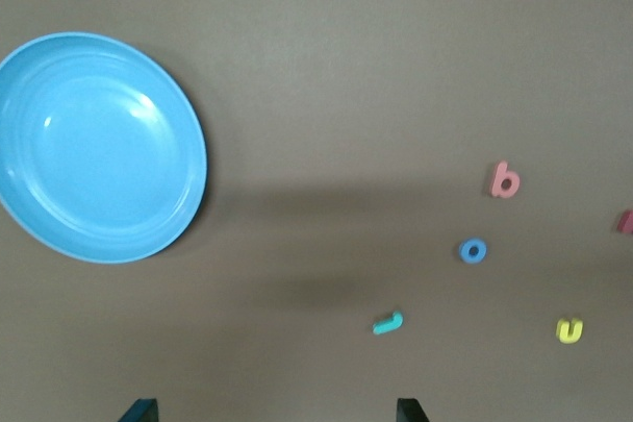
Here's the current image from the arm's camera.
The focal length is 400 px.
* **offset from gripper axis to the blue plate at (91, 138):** left by 18 cm, up by 15 cm
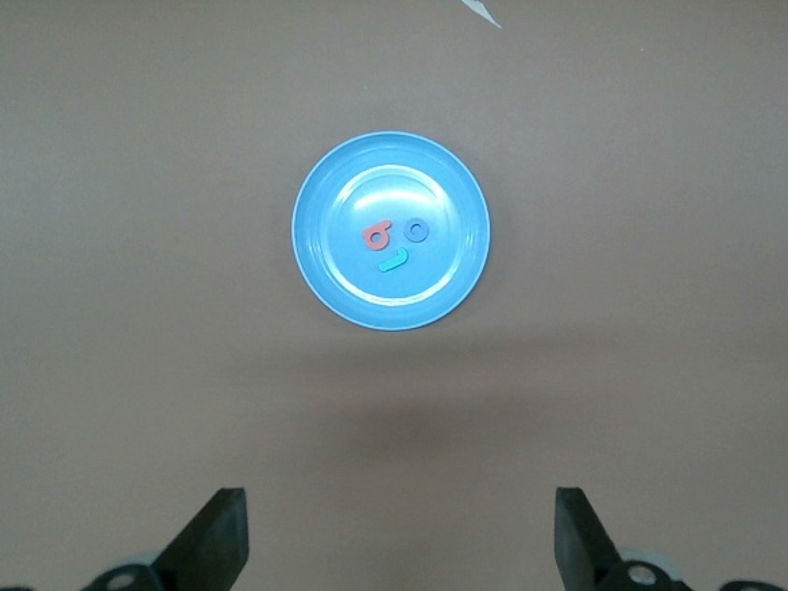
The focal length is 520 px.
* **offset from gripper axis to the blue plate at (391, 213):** left by 4 cm, up by 12 cm
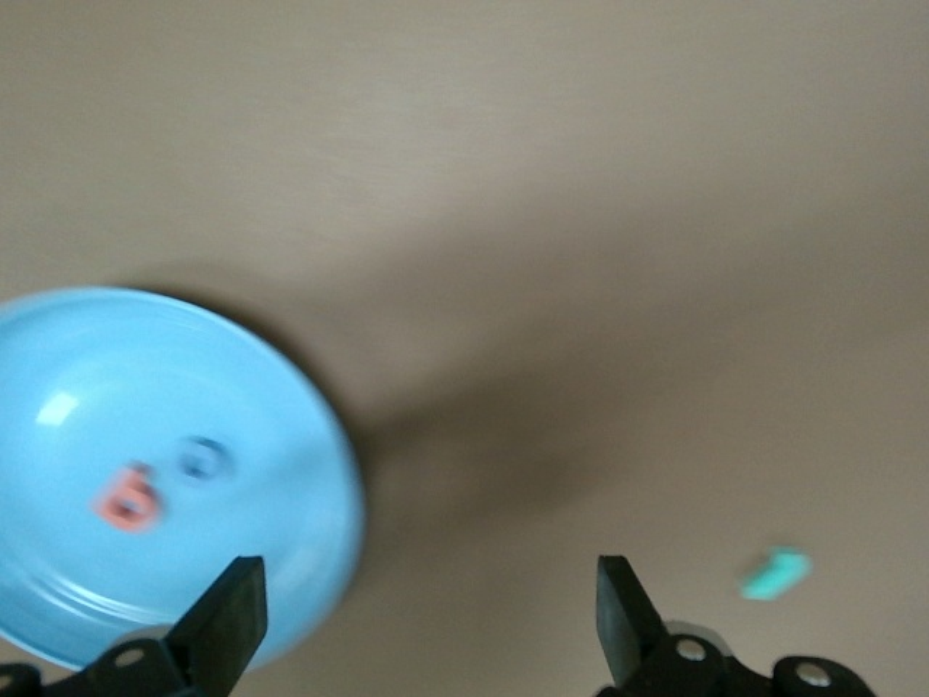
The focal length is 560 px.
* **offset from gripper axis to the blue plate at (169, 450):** left by 13 cm, up by 1 cm
